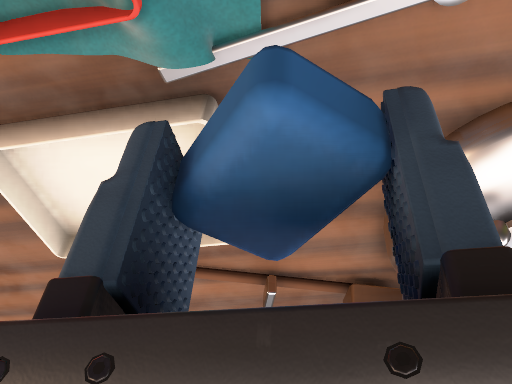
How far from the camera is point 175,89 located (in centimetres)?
31.1

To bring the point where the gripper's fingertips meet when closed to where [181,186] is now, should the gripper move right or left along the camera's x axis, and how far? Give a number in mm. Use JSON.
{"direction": "left", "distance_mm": 26}

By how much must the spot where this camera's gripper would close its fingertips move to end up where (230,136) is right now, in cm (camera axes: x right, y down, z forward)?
(-1.3, -0.2, -3.4)

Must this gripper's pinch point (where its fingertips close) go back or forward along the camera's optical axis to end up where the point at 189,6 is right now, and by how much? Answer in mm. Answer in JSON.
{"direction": "forward", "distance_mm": 125}

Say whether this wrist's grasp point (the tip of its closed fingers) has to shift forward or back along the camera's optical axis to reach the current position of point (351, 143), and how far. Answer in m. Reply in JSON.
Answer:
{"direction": "back", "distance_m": 0.036}

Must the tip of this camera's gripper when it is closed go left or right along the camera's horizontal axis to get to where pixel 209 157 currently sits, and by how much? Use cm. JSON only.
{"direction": "left", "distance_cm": 1.8}

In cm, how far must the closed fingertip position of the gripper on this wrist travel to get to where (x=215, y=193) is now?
3.2

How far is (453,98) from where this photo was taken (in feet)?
0.999

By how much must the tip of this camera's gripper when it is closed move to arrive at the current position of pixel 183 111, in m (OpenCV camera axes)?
(-0.055, -0.043, 0.168)

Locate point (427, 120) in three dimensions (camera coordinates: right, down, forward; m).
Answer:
(0.038, -0.016, 0.100)

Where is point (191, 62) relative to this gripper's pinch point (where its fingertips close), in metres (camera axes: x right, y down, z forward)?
(-0.046, -0.068, 0.143)

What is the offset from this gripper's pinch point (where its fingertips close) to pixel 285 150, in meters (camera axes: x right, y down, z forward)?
(-0.001, 0.001, -0.036)

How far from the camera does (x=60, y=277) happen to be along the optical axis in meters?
0.090

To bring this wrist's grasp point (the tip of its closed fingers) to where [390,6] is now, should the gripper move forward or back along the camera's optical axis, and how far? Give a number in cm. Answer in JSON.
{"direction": "forward", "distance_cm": 12.2}

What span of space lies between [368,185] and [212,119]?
0.040 metres

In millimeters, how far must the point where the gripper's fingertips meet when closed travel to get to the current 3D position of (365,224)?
289

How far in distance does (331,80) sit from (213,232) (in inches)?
1.86

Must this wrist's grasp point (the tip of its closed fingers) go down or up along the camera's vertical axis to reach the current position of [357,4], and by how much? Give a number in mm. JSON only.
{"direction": "up", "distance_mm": 95}

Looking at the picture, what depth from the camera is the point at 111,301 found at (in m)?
0.090

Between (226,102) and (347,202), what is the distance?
36mm
